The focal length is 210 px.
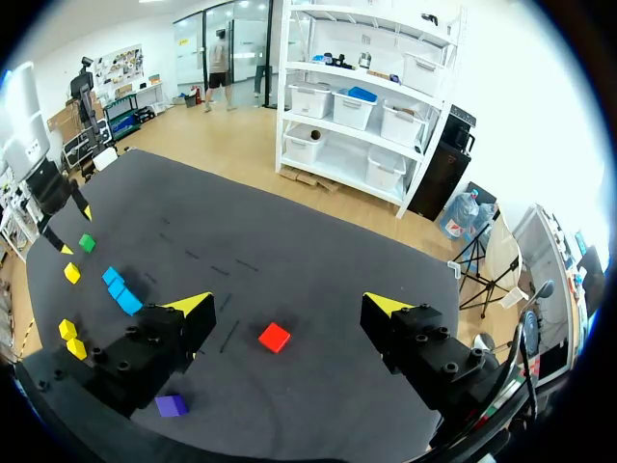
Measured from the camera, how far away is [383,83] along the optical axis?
923 mm

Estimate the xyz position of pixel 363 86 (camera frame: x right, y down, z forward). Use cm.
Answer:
(55.6, -112.6, 130.9)

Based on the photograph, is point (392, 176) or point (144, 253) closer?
point (144, 253)

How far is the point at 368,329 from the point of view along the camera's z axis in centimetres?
9.5

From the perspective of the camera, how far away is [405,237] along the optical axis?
4.467 ft

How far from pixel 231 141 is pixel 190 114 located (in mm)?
1591

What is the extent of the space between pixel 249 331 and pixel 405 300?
10.33 inches

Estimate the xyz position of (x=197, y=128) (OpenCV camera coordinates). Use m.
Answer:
(-1.366, -1.338, 2.375)

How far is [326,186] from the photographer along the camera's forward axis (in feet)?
5.314

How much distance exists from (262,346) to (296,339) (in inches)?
1.93

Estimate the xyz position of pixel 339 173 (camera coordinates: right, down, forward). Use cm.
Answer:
(35.3, -41.2, 156.6)

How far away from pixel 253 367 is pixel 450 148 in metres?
1.608

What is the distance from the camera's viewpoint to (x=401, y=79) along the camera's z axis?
2.897 ft

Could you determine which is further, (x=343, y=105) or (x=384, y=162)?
(x=384, y=162)

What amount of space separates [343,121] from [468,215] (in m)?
1.183

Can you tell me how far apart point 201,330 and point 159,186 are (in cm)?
51.9

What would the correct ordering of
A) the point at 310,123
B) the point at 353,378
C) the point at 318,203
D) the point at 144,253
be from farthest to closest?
the point at 318,203 > the point at 310,123 > the point at 144,253 > the point at 353,378

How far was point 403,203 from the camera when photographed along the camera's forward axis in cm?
141.8

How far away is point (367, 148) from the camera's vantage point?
67.19 inches

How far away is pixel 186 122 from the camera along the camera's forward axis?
2573mm

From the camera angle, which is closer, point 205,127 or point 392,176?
point 392,176

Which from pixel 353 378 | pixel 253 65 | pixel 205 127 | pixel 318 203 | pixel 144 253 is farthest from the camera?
pixel 253 65

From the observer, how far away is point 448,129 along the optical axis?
3.659 ft
